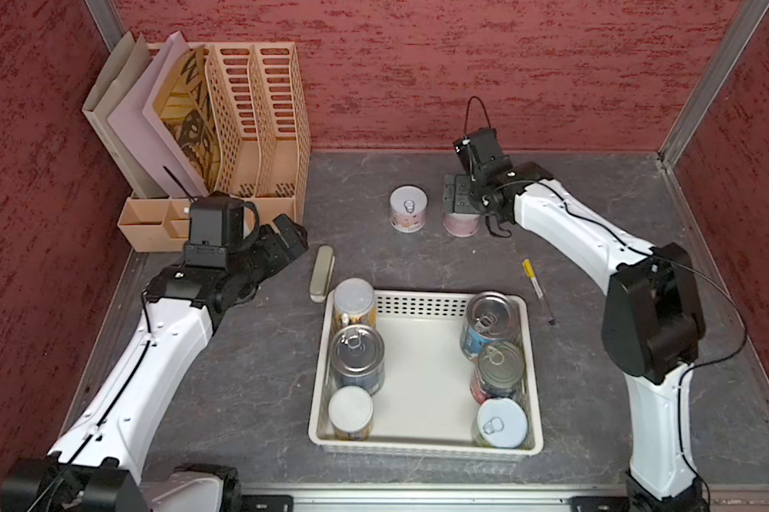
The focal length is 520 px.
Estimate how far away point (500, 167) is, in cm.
76.5
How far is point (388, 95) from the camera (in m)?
1.15
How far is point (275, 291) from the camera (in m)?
1.00
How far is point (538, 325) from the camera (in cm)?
96.4
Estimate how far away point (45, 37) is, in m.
0.83
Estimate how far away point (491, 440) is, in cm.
77.6
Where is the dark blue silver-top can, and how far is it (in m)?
(356, 348), 0.815 m
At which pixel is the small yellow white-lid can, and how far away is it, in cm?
(350, 410), 78.6 cm
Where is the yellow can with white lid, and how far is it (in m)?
(354, 304), 0.827 m
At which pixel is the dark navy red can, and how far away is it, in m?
(501, 372), 0.798 m
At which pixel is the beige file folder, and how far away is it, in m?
(138, 181), 0.991 m
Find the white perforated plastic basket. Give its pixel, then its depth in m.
(425, 403), 0.876 m
